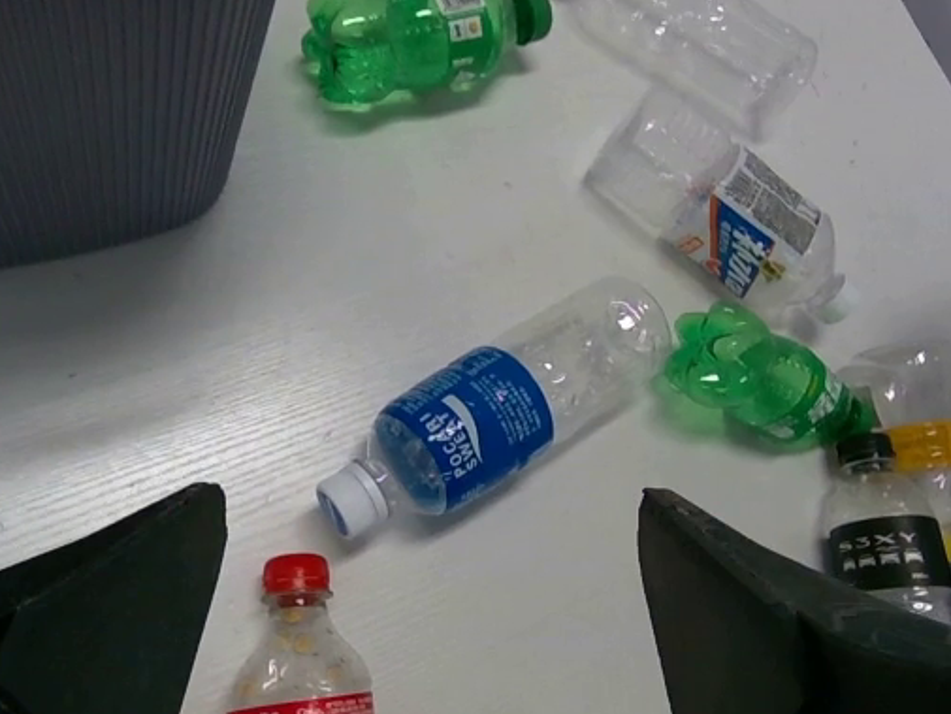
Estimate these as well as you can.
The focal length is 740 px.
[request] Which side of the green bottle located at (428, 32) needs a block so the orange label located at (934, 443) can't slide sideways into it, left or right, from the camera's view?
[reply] Right
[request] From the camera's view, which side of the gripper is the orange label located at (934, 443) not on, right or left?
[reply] Left
